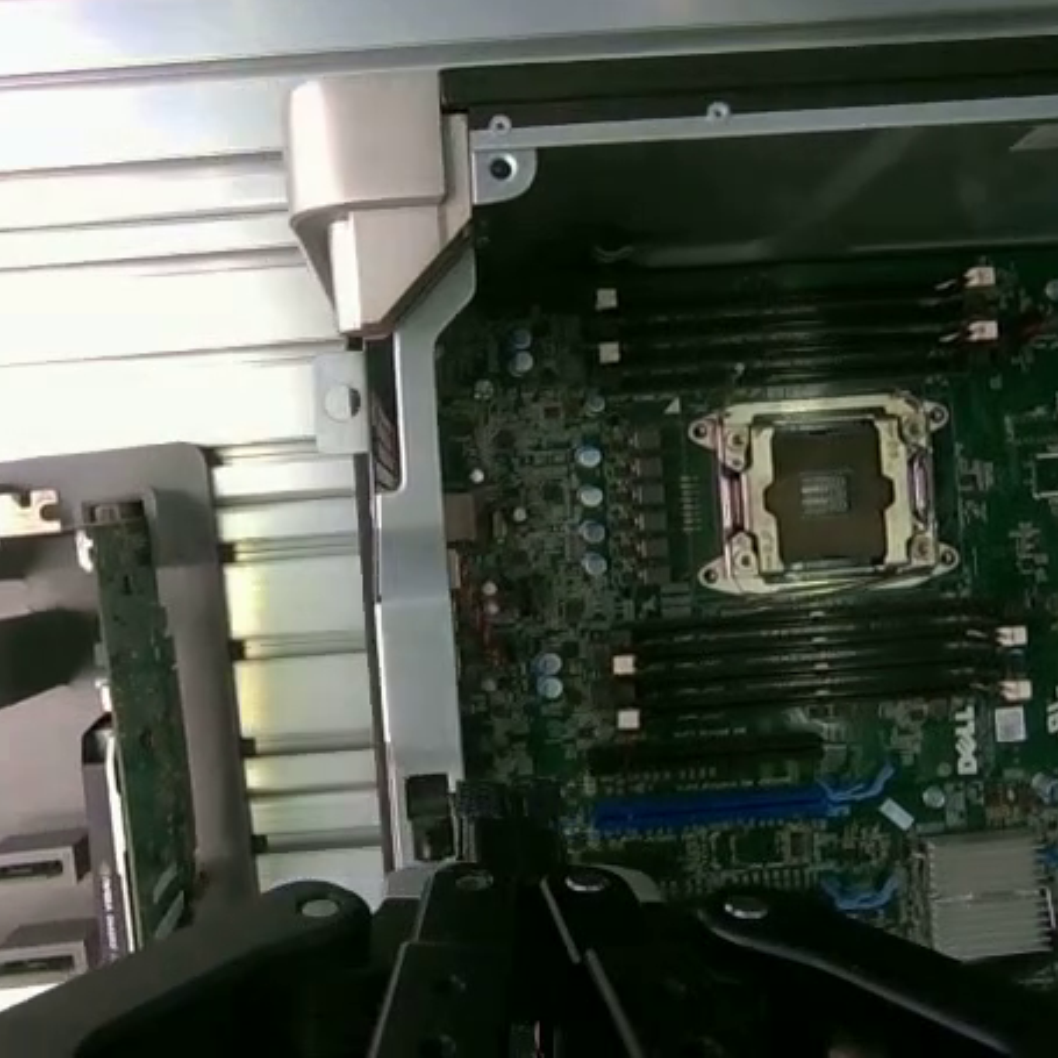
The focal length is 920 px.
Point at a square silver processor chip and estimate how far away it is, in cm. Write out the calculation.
Pixel: (824, 477)
Edge pixels: (719, 501), (930, 488)
Apparent span = sqrt((930 - 719)^2 + (501 - 488)^2) = 211 px
Actual span ≈ 8.3 cm
Depth = focal length * actual span / apparent span = 920 * 8.3 / 211 = 36.2 cm
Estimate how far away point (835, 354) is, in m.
0.355
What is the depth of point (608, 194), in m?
0.259
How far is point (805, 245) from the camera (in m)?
0.343
